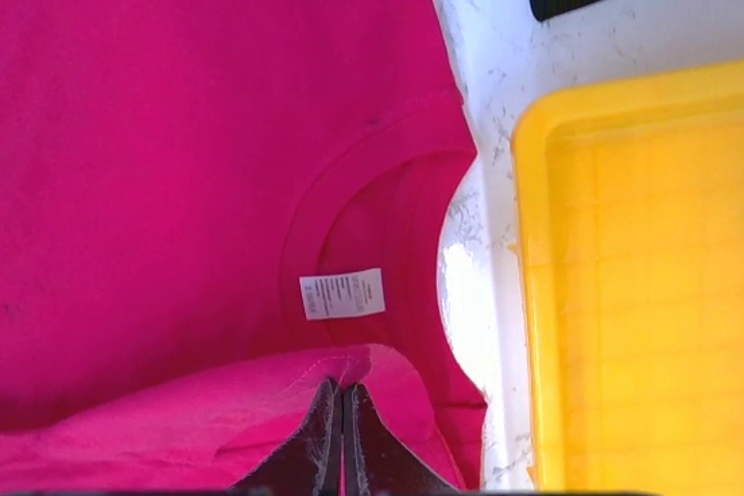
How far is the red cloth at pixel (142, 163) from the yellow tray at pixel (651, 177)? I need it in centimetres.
25.3 centimeters
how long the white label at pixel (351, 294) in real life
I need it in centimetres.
4.3 centimeters
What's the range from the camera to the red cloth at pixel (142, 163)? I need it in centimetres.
27.0 centimeters
